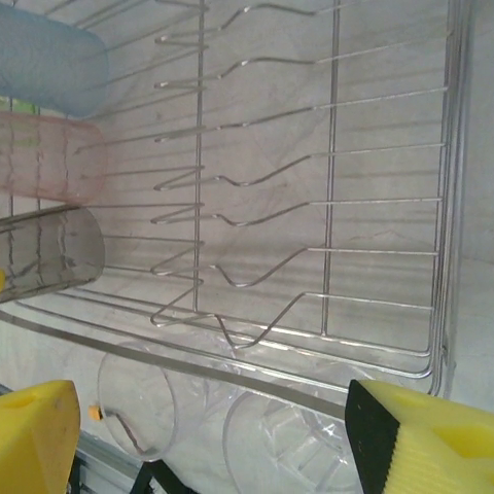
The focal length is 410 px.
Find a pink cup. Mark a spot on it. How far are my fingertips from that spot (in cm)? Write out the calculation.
Where the fingertips would meet: at (212, 400), depth: about 9.3 cm
Pink cup: at (15, 156), depth: about 33.5 cm
Ahead = object depth - fingertip depth = 33.5 - 9.3 = 24.2 cm
Right of the fingertips: about -16.0 cm
Down from the fingertips: about -11.1 cm
Straight-line distance = sqrt(ahead^2 + right^2 + down^2) = sqrt(24.2^2 + (-16.0)^2 + (-11.1)^2) = 31.1 cm
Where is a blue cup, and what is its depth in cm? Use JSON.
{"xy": [15, 51], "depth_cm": 32.1}
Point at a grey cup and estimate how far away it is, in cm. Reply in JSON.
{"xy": [21, 252], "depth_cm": 35.2}
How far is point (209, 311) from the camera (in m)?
0.35
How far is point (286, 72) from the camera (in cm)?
30.0
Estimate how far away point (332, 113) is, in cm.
28.1
